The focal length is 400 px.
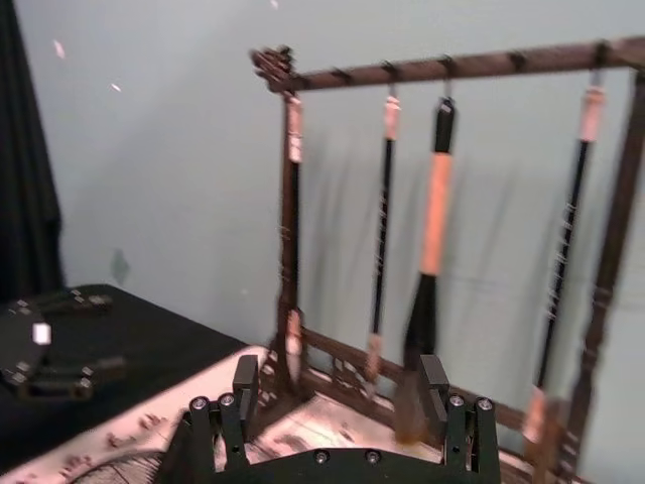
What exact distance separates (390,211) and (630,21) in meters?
0.25

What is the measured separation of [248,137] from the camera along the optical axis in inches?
22.05

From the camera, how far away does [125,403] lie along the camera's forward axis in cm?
46.7

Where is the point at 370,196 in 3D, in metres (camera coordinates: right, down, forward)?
(0.057, -0.052, 0.451)

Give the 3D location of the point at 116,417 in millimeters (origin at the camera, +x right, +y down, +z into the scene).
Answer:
(-230, 199, 444)

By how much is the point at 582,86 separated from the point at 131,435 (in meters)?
0.54

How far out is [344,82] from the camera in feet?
1.10

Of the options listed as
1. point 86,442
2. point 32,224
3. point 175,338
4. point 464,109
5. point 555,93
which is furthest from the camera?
point 32,224

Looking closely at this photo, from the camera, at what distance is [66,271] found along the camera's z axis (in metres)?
1.03

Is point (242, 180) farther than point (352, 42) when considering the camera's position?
Yes

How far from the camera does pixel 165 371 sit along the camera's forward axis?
0.54 m

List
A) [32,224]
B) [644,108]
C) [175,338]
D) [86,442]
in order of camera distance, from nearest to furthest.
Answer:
1. [644,108]
2. [86,442]
3. [175,338]
4. [32,224]

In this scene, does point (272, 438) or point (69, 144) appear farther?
point (69, 144)

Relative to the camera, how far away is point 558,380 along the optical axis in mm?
352

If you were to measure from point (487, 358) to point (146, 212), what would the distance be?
2.077ft

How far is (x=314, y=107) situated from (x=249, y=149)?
0.13 m

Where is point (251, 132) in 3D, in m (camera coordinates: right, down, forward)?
(-0.096, -0.153, 0.555)

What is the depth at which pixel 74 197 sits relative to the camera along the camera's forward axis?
3.068 feet

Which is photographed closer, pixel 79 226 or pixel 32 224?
pixel 32 224

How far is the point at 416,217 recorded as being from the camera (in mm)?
421

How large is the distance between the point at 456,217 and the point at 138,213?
24.18 inches

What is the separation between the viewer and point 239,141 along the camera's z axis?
57.2 centimetres

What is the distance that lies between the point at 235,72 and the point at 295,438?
1.569ft
